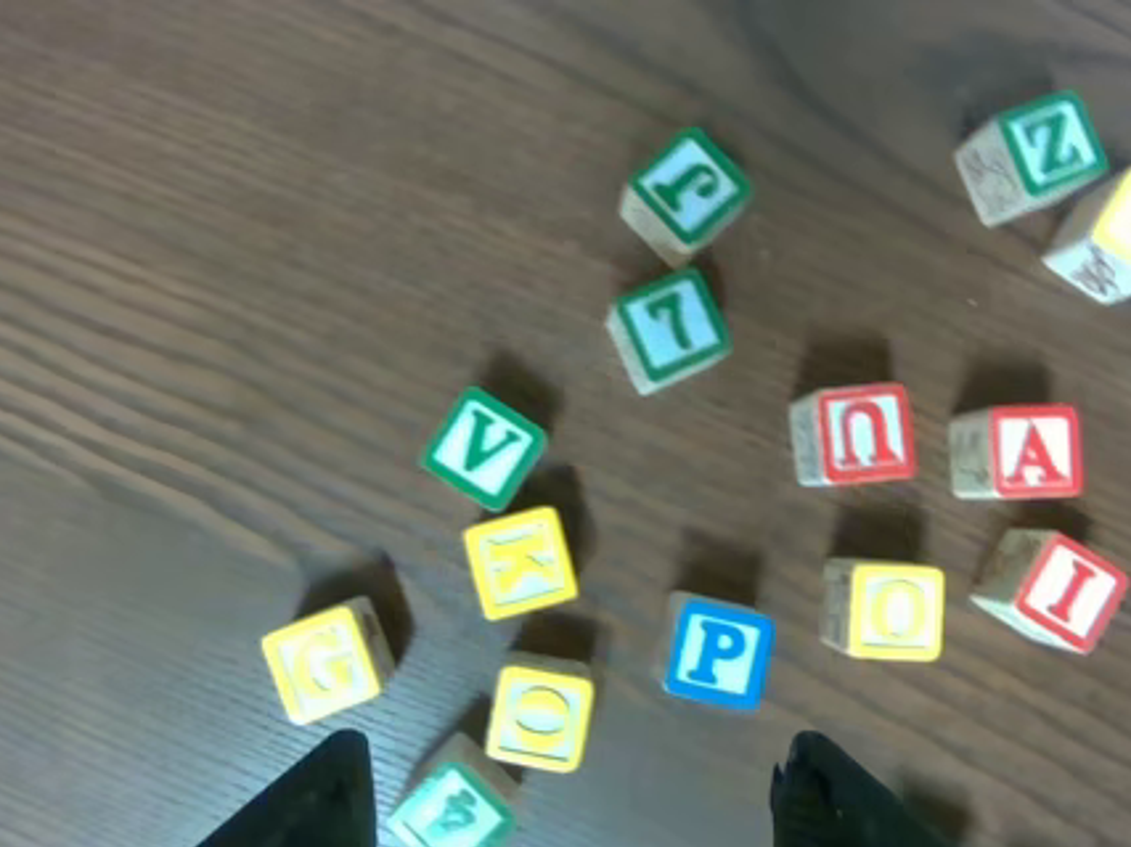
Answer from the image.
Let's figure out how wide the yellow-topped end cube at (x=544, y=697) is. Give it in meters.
0.031 m.
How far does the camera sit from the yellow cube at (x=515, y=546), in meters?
0.271 m.
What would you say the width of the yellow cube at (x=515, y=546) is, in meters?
0.031 m.
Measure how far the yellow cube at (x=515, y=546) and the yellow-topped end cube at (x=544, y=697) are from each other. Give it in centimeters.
4.8 cm.
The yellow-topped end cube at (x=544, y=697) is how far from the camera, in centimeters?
27.0 cm.
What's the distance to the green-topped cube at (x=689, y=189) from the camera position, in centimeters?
27.7 cm.
